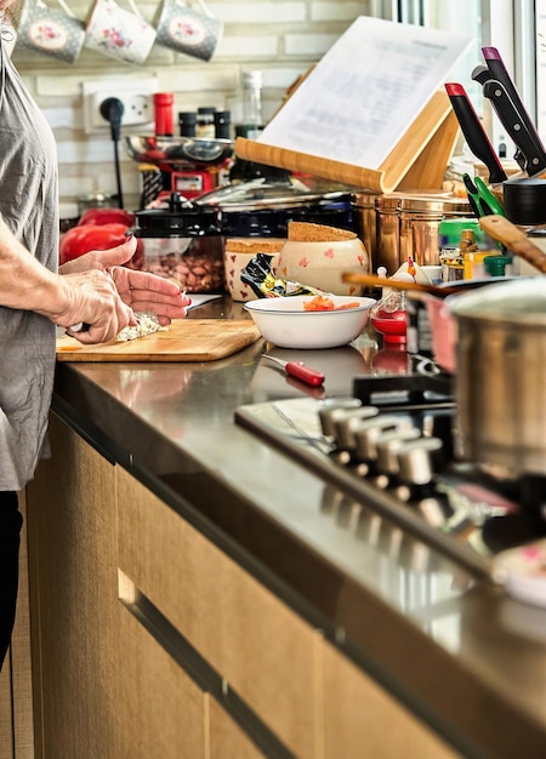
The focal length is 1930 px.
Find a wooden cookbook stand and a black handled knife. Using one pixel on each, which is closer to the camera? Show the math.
Wooden cookbook stand: at (398, 164), depth ≈ 278.7 cm
Black handled knife: at (482, 80), depth ≈ 241.1 cm
Depths: 241.1 < 278.7
Closer to the camera: black handled knife
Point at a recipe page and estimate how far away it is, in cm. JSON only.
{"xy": [365, 91], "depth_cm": 291.8}
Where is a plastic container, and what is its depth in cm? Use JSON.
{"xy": [181, 245], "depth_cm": 286.7}
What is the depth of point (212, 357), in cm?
231.1
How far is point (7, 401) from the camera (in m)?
2.24
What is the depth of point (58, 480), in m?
2.41
